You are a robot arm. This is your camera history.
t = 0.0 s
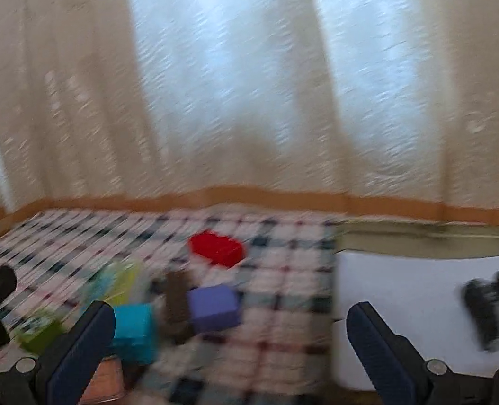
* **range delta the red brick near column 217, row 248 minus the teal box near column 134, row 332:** 14 cm
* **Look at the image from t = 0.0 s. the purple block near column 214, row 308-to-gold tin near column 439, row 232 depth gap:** 4 cm
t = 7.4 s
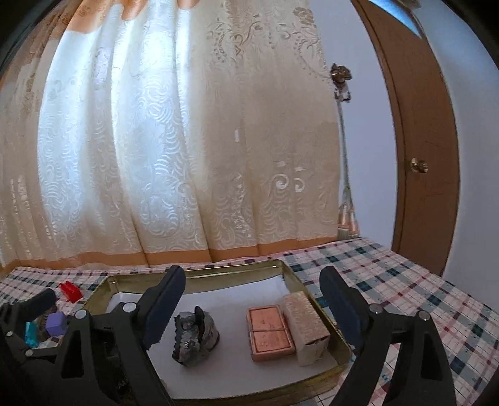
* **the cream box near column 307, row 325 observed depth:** 15 cm
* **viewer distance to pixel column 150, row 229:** 35 cm
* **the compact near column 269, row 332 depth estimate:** 18 cm
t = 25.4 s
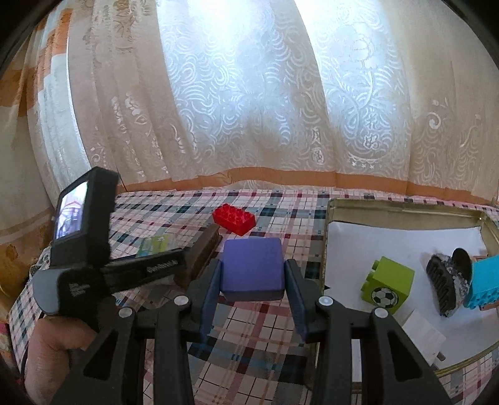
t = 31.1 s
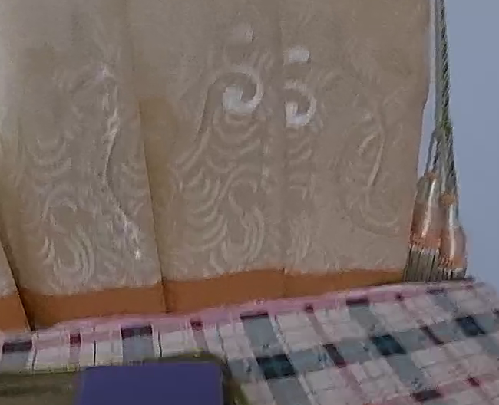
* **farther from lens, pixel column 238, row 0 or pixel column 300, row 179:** pixel column 300, row 179
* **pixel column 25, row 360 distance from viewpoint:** 27 cm
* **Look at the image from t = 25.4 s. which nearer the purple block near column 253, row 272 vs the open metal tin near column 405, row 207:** the purple block
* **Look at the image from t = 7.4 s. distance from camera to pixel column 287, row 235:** 41 cm
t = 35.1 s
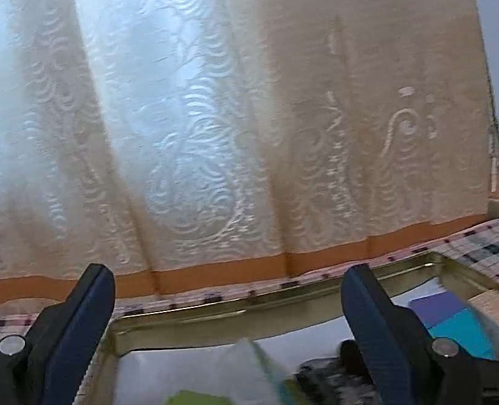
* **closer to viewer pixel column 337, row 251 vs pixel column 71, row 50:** pixel column 71, row 50
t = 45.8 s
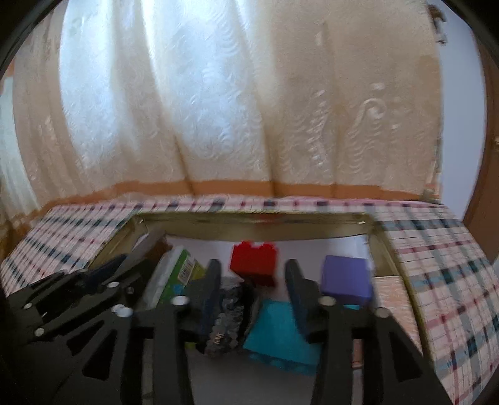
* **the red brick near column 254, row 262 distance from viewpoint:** 11 cm
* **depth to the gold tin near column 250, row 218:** 21 cm
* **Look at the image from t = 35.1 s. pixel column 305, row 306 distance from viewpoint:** 30 cm
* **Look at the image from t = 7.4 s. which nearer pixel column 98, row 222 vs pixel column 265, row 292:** pixel column 265, row 292
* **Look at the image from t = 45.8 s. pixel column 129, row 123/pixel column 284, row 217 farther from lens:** pixel column 129, row 123
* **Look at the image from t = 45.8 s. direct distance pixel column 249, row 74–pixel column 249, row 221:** 19 cm
